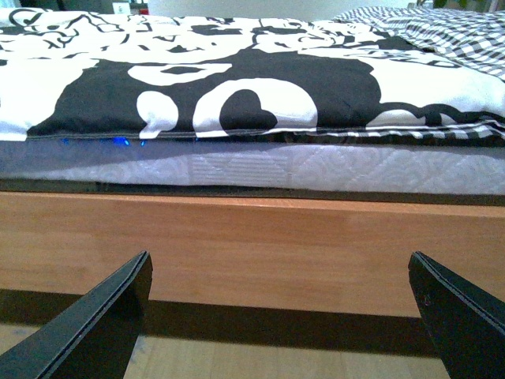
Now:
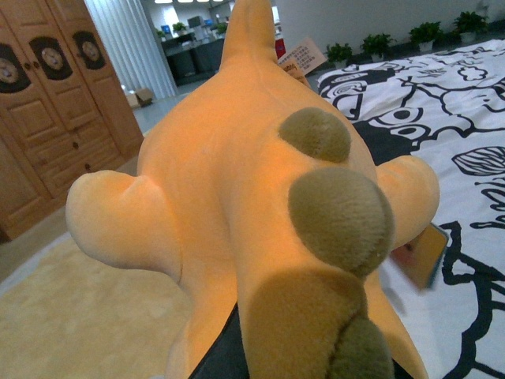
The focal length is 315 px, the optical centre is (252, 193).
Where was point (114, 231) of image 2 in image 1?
out of view
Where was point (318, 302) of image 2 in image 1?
moved
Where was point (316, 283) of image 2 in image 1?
moved
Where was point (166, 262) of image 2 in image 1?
moved
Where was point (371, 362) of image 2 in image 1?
on the gripper
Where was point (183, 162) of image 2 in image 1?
out of view
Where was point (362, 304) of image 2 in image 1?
on the gripper
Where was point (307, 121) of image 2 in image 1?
moved
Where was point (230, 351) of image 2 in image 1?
on the gripper
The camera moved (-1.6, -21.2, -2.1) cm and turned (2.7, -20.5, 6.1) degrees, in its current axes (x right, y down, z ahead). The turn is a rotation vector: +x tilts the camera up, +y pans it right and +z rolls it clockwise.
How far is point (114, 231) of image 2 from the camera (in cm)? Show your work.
Same point in image 1: out of view, so can't triangulate
Depth by eye ~ 12.5 cm
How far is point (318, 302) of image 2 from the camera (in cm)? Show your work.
Same point in image 1: it moved, so can't triangulate
Depth by eye ~ 5.5 cm
